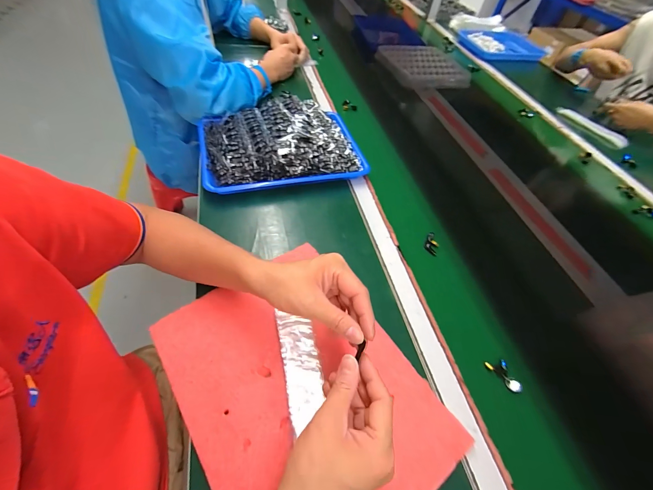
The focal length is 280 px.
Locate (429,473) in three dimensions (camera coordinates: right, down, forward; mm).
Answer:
(113, 251, 312)

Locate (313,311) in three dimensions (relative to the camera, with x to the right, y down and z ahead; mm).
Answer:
(-13, 68, 291)

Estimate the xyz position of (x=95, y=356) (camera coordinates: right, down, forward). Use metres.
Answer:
(-0.254, 0.122, 0.313)

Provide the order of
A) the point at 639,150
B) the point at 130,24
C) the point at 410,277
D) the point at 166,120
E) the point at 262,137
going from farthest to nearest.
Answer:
1. the point at 639,150
2. the point at 166,120
3. the point at 130,24
4. the point at 262,137
5. the point at 410,277

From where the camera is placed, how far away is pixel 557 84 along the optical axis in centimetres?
114.2

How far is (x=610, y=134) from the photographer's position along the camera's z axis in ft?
2.811

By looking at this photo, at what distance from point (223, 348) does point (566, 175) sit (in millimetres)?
1465

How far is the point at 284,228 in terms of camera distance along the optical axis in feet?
1.709

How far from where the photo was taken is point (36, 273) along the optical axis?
0.816ft

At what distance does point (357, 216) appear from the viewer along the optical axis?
54.8 centimetres

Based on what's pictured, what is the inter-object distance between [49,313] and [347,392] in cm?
28.6

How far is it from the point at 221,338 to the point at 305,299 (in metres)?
0.164

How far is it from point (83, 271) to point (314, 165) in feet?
1.337

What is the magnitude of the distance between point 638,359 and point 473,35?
1367mm

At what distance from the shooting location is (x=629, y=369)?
40.3 cm

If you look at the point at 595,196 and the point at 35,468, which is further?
the point at 595,196

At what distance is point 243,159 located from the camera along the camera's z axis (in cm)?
54.8

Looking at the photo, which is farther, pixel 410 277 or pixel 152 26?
pixel 152 26

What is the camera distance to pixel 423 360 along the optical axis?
0.403 metres

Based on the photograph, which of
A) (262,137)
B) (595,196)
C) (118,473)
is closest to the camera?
(118,473)

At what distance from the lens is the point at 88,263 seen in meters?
0.305

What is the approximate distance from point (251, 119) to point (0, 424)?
0.562m

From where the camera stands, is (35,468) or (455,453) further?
(455,453)
